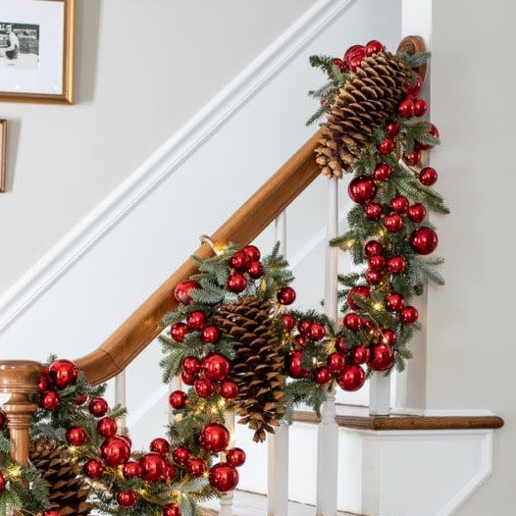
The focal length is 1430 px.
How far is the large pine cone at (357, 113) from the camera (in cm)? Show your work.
Edges: (400, 54), (316, 163)
Real span ≈ 29.8 cm
Apparent span = √((400 − 316)² + (163 − 54)²) = 138 px
Distance from the camera = focal length × real span / apparent span = 1430 × 29.8 / 138 = 308.8 cm
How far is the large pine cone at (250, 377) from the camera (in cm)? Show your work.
Edges: (239, 298), (272, 432)
Real span ≈ 28.3 cm
Apparent span = √((272 − 239)² + (432 − 298)²) = 138 px
Distance from the camera = focal length × real span / apparent span = 1430 × 28.3 / 138 = 293.3 cm
